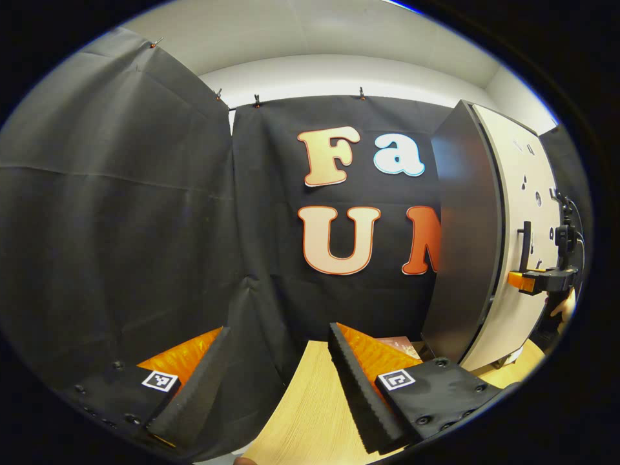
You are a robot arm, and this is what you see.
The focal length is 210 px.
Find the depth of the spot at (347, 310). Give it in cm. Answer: The spot at (347, 310) sits about 86.0 cm away.
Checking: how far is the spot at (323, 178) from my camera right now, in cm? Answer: Somewhere near 86.7 cm.
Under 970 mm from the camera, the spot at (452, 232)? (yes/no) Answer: Yes
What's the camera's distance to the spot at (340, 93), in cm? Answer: 86.5 cm from the camera.
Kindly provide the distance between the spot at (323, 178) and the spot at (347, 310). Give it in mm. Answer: Close to 666 mm.
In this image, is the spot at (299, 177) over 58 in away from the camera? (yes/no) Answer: No
